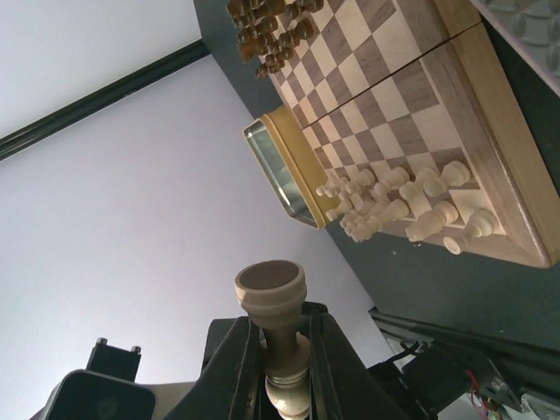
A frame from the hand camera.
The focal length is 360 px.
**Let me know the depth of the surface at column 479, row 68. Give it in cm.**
Approx. 18.7 centimeters

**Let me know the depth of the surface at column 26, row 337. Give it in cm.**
Approx. 72.7 centimeters

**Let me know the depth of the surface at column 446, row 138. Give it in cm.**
Approx. 22.2 centimeters

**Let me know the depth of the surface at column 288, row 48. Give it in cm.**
Approx. 34.3 centimeters

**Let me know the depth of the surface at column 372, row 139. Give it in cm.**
Approx. 30.5 centimeters

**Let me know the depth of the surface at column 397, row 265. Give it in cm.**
Approx. 47.8 centimeters

